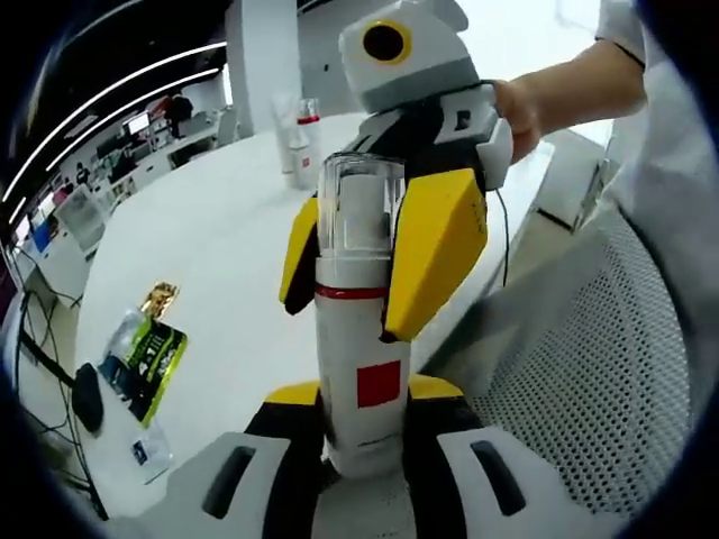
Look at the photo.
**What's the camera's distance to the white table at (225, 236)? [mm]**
318

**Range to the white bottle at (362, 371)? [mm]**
66

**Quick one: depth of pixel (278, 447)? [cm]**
5.4

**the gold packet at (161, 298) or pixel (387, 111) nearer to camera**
pixel (387, 111)

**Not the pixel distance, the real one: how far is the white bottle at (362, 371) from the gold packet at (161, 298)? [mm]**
309

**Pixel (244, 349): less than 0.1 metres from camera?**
no

